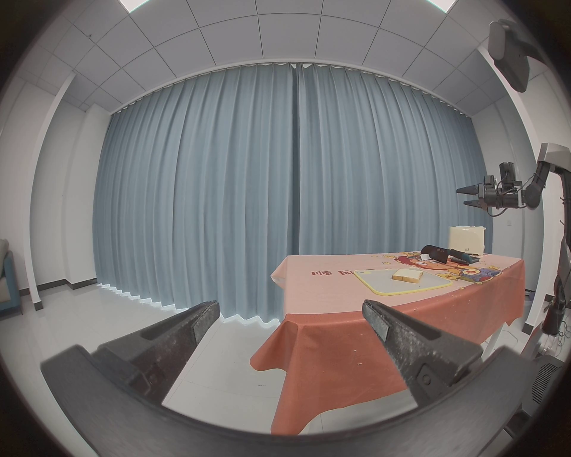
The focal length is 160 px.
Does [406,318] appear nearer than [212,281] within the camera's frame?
Yes

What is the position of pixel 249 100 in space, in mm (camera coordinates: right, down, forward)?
(-376, -1336, 1313)

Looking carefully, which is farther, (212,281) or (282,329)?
(212,281)

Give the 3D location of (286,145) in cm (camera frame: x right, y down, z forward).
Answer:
(1.0, -74.3, 129.7)

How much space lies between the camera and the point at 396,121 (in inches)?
50.57

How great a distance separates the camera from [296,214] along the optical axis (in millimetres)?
1302

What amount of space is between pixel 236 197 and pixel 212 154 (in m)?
0.51

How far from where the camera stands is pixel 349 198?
130.6 cm

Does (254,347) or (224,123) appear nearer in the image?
(254,347)

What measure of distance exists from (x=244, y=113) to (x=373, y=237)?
173.7 centimetres

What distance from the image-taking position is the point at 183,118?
1.33 metres

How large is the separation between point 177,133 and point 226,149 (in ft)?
2.34

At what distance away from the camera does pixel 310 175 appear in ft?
4.31

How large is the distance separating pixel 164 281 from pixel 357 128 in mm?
2573

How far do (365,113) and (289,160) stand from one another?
1.04 meters

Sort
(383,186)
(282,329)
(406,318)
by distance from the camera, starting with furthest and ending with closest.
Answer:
(383,186)
(282,329)
(406,318)

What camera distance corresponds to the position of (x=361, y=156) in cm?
129.7

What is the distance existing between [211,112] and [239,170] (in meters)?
0.82

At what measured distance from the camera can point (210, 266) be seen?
135.5 cm

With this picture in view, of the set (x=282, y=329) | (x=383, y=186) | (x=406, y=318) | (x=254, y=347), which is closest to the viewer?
(x=406, y=318)

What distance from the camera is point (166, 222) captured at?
4.384 feet

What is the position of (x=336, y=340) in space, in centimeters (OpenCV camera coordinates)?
(8.5, 18.6, 21.4)

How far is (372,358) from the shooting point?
0.21m
